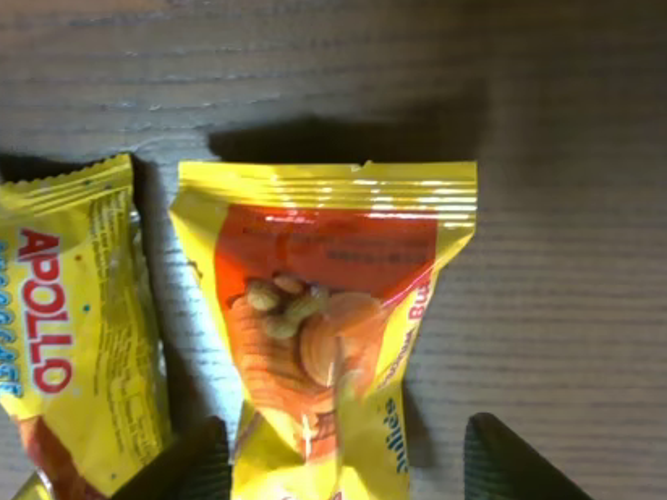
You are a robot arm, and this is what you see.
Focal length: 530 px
Q: hand lined up w/ the packet at x=321, y=241 to within 1.9 centimeters? Return JSON.
A: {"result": false}
Q: if the hand moves 5.5 centimeters straight ahead, does it still fall short of the packet at x=321, y=241
Return JSON.
A: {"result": false}
